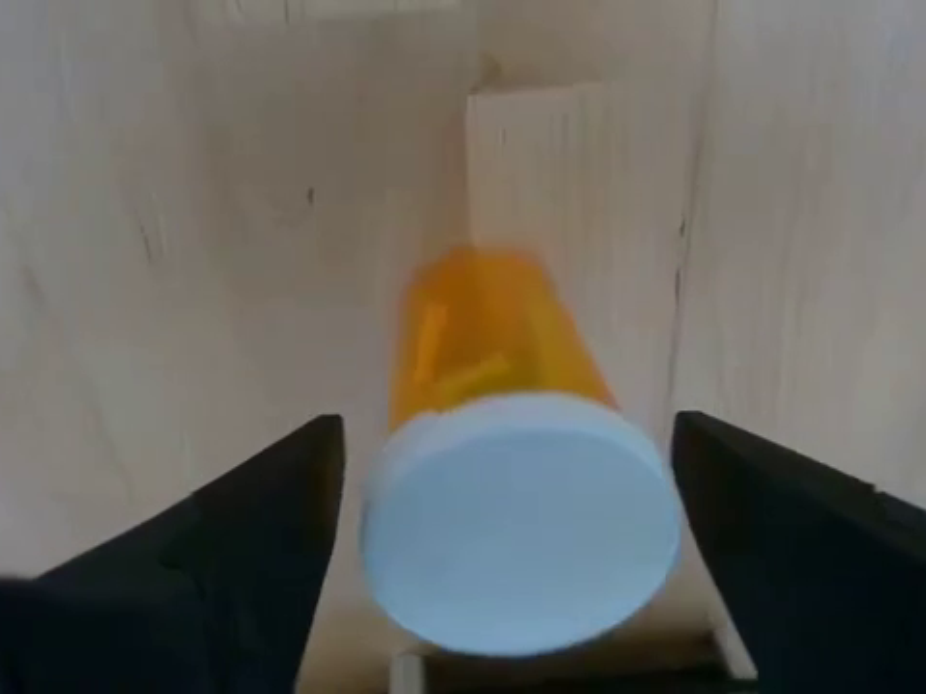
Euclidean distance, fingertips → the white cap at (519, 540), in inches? 1.3 in
